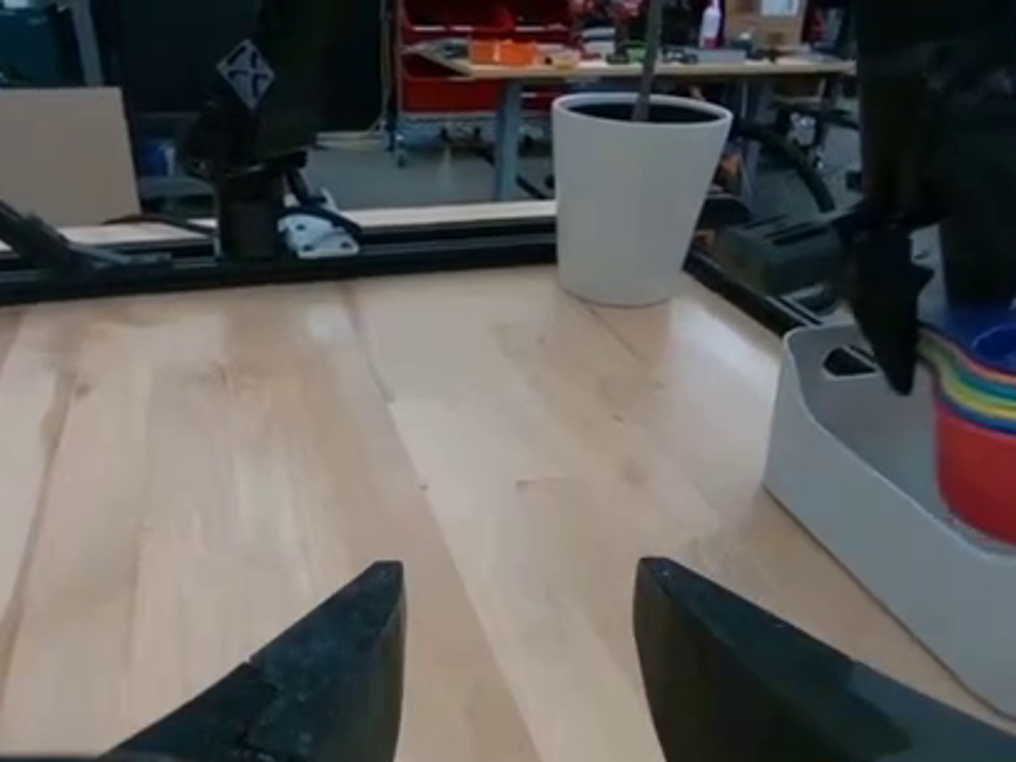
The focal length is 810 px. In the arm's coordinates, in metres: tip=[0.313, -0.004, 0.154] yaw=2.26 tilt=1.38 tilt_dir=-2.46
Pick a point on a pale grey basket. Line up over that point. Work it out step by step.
Pale grey basket: pixel (910, 536)
Going straight down, the gripper lands: below the image
Gap right in the image ≈ 0.180 m
Gap up in the image ≈ 0.178 m
Image right, in the arm's axes = (cos(yaw), sin(yaw)) = (cos(2.26), sin(2.26)) = (-0.636, 0.772)
Image up, in the arm's axes = (-sin(yaw), cos(yaw)) = (-0.772, -0.636)
Move = gap right × image right + gap up × image up = 0.180 × (-0.636, 0.772) + 0.178 × (-0.772, -0.636) = (-0.252, 0.026) m
Target = tip + move = (0.313, -0.004) + (-0.252, 0.026) = (0.061, 0.022) m
Length of the move = √((-0.252)² + 0.026²) = 0.253 m
Lined up already (within 0.02 m)? 0.253 ≥ 0.02, so no
